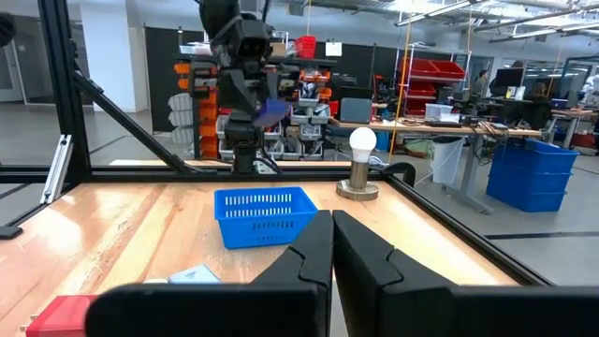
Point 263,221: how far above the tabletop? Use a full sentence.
Point 263,221 is 1.9 in above the tabletop.
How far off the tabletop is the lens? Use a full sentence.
The lens's height over the tabletop is 10.4 in.
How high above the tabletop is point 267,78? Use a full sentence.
Measured up from the tabletop, point 267,78 is at 9.6 in.
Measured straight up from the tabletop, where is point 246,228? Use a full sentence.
Point 246,228 is 1.5 in above the tabletop.
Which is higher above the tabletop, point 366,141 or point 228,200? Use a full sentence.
The one that's higher is point 366,141.
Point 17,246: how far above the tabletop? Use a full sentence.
Measured up from the tabletop, point 17,246 is at 0.0 in.
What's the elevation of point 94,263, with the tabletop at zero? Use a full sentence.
Point 94,263 is 0.0 in above the tabletop.
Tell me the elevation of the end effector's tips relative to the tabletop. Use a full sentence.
To bring its tips level with the tabletop, the hand must descend 8.3 in.
